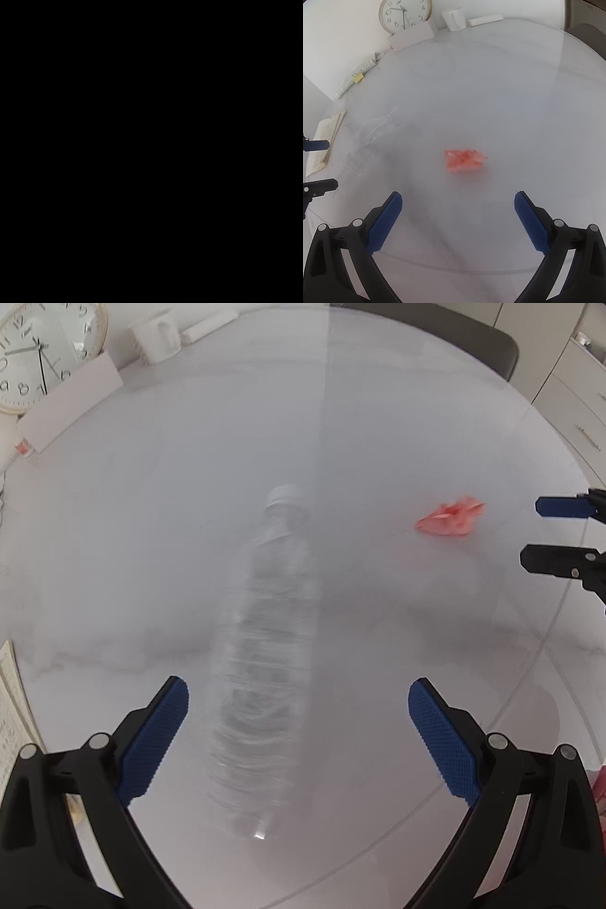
am i right that the red wrapper near 463,160 is further from camera than the bottle near 378,130
Answer yes or no.

No

Compute the depth of the spot at 340,165 in camera coordinates. Measure in cm. Tell me briefly.

It's 28.8 centimeters away.

Give me the depth of the spot at 446,160. Measure in cm. Tell me briefly.

19.6 centimeters from the camera.

From the camera, how far is the spot at 459,171 (cm)? Tell me briefly.

Roughly 19.2 centimeters.

